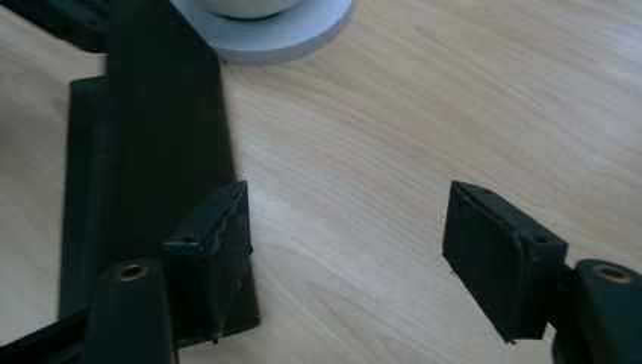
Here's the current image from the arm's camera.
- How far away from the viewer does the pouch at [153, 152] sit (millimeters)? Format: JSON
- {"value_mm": 146}
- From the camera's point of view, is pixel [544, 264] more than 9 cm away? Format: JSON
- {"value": false}
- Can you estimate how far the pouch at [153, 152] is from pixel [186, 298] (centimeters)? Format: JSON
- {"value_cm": 9.8}
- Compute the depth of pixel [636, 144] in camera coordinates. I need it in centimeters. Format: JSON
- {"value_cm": 23.6}
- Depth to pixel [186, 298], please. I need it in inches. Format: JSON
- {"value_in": 2.7}
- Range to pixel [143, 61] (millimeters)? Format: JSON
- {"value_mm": 158}
